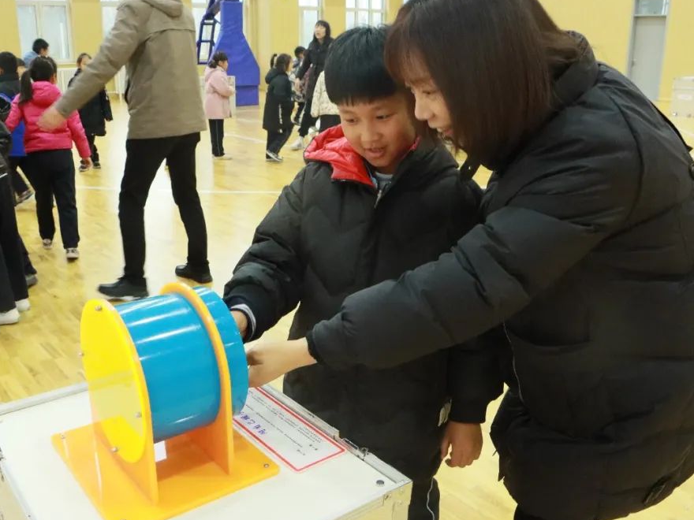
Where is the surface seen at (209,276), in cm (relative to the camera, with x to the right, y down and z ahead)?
(-76, 9, 387)

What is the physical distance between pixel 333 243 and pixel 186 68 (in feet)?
8.05

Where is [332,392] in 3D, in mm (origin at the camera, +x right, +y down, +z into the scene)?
(-27, 245, 1288)

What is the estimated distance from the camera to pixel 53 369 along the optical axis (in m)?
2.86

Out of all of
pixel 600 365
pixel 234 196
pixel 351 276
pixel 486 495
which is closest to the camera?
pixel 600 365

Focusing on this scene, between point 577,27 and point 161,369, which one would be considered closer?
point 161,369

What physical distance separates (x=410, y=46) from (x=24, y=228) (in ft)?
15.4

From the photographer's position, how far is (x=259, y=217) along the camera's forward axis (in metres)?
5.34

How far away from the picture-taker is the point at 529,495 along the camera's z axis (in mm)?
1159

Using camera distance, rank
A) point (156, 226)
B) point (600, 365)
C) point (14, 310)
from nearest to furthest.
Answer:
point (600, 365)
point (14, 310)
point (156, 226)

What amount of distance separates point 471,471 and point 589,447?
4.16ft

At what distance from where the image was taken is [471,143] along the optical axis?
96 cm

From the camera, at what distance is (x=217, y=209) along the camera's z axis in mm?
5549

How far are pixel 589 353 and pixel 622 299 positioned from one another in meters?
0.09

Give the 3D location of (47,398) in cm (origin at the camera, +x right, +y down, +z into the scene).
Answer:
(-48, 22, 112)

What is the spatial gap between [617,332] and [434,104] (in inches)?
16.5

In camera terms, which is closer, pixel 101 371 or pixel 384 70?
pixel 101 371

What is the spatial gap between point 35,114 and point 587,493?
396cm

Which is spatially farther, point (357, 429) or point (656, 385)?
point (357, 429)

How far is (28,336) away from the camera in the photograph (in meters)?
3.19

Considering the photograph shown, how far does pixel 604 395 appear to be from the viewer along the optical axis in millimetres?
1041

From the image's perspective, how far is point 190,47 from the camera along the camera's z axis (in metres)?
3.44

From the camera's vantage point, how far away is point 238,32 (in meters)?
13.7
